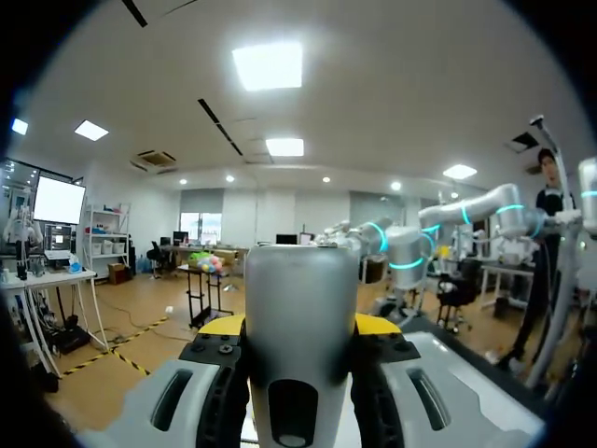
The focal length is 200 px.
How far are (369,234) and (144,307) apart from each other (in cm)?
310.7

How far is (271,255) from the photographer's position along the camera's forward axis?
74 mm

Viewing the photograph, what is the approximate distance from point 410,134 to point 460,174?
82.16 inches

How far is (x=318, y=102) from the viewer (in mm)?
1935

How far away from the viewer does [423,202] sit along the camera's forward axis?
4.790 m

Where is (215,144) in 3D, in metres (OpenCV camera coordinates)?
(-1.465, -1.459, 2.869)

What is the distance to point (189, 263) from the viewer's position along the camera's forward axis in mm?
1905

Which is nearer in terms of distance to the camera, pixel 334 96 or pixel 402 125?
pixel 334 96

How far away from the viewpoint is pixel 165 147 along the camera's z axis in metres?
2.663

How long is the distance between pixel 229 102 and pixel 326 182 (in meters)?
3.193

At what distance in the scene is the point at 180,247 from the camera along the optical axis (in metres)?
4.089

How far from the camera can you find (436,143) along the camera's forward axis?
2386mm

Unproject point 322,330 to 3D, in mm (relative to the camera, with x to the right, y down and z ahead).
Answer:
(8, 39, 70)

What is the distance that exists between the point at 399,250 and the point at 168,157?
416.0 cm

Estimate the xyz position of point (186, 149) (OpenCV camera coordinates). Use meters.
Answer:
(-2.113, -1.466, 2.903)

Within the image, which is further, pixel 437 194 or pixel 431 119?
pixel 437 194

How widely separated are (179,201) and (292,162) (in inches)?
141.43

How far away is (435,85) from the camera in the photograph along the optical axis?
125.5cm

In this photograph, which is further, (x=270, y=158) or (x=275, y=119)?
(x=270, y=158)

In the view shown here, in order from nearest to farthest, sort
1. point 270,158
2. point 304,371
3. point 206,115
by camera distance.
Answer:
point 304,371 → point 206,115 → point 270,158

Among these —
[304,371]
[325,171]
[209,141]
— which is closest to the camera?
[304,371]

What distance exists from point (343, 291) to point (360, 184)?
16.113ft

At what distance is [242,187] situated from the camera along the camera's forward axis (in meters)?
4.851
